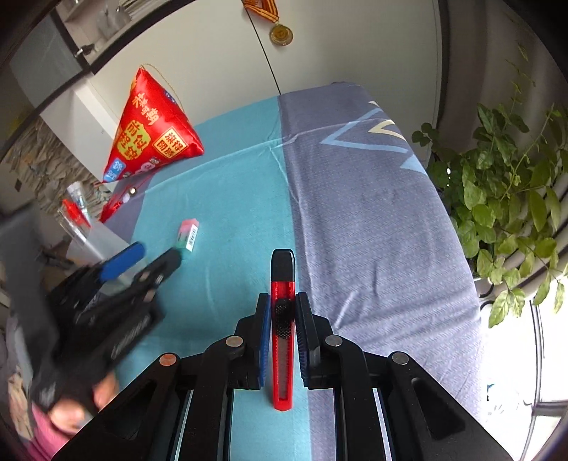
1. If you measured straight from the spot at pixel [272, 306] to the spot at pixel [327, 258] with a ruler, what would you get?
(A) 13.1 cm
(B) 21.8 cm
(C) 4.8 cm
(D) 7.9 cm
D
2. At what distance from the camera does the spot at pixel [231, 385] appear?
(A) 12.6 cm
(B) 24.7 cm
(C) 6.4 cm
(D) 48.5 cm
C
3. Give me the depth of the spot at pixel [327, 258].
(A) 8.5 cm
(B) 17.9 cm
B
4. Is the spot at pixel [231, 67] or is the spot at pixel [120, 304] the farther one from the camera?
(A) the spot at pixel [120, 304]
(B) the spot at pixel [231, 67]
B
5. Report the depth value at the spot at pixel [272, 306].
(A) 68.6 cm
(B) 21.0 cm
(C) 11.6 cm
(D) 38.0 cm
C
